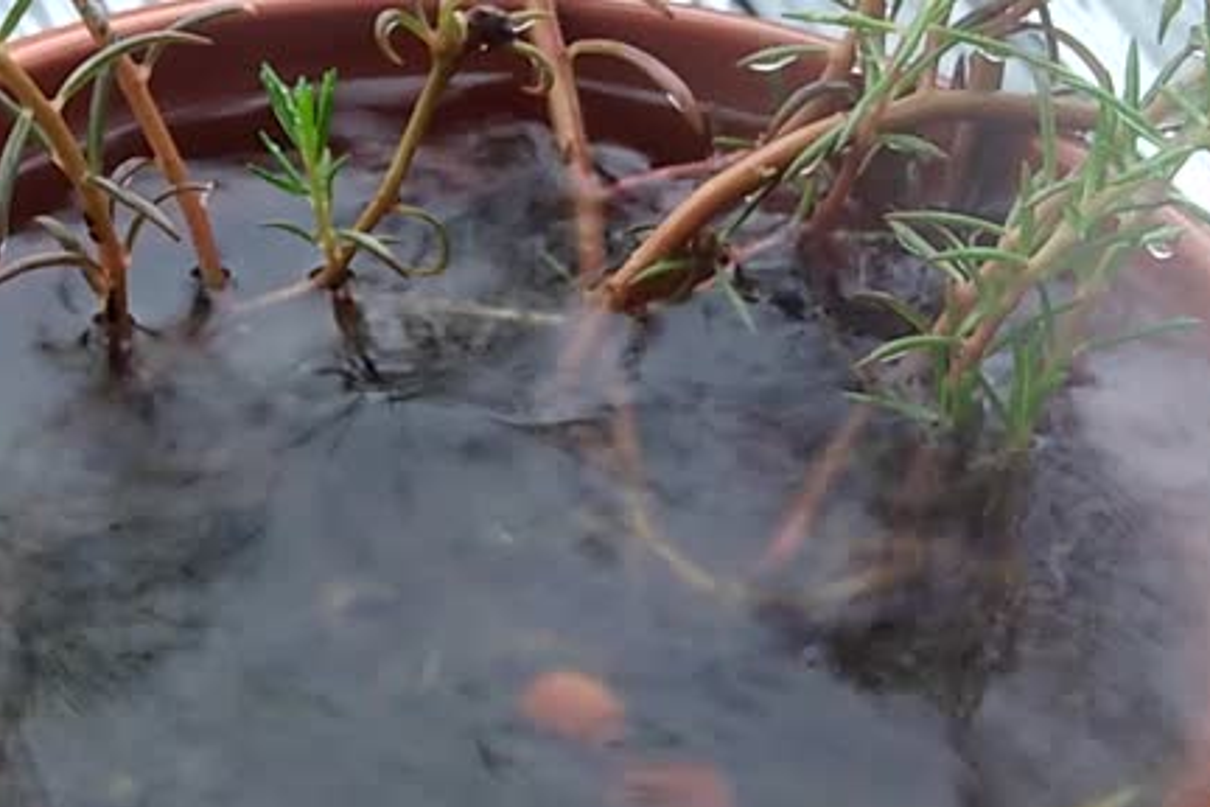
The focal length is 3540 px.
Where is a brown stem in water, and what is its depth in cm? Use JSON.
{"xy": [794, 147], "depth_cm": 48.3}
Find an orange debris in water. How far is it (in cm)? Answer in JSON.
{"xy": [682, 805], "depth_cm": 42.4}
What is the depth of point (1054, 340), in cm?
47.0
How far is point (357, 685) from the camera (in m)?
0.437
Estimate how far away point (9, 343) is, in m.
0.485
